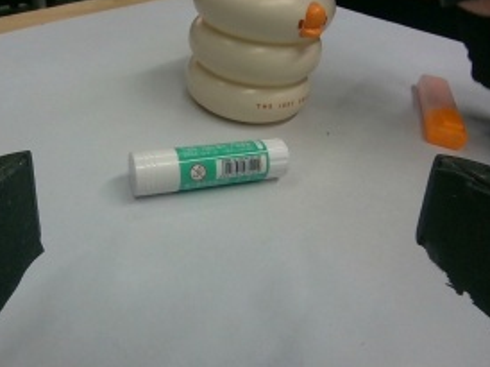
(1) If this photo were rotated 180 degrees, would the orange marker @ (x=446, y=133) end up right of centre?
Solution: no
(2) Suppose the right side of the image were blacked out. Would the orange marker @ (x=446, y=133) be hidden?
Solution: yes
